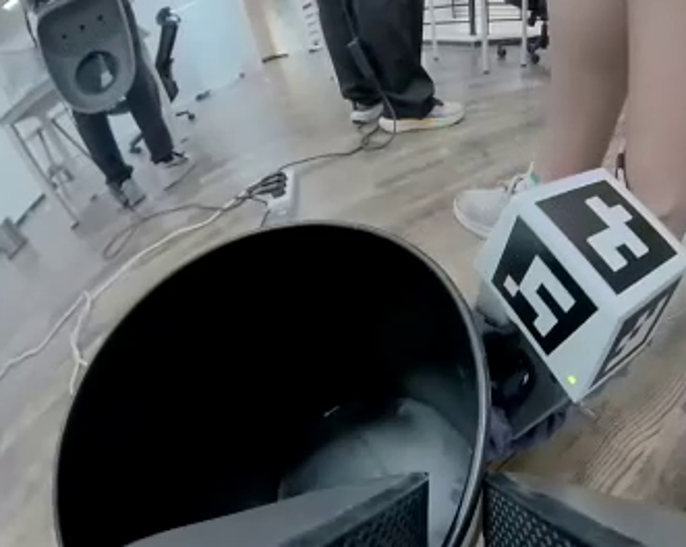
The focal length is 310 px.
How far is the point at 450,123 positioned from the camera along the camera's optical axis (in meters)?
0.992

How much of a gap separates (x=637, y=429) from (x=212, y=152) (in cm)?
184.0

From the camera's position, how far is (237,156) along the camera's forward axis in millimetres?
1365

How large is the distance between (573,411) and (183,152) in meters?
2.179

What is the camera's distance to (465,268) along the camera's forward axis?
0.485 meters

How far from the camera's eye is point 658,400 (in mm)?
217

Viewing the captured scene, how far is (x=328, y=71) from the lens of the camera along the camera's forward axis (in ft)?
8.654

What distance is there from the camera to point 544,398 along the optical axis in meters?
0.165

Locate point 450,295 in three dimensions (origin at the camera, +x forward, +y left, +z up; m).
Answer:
(0.134, -0.047, -0.009)

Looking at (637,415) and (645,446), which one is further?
(637,415)

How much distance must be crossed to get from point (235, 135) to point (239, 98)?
1556mm

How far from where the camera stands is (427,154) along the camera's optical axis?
842 millimetres

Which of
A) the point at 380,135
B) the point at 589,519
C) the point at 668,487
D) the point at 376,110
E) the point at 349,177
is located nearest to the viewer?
the point at 589,519

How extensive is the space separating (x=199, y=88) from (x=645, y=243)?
233.09 inches

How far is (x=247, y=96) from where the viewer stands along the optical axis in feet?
9.218

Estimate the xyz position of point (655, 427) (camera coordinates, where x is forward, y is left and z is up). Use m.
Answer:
(0.199, -0.331, -0.166)

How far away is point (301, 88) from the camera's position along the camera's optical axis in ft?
7.546

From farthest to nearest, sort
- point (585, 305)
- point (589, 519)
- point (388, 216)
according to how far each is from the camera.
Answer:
point (388, 216) → point (585, 305) → point (589, 519)

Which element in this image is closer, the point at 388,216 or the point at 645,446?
the point at 645,446

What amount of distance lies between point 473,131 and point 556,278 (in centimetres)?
96.8

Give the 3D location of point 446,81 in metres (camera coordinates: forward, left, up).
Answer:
(1.487, -0.470, 1.024)

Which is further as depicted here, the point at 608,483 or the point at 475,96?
the point at 475,96

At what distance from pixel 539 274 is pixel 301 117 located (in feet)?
5.460
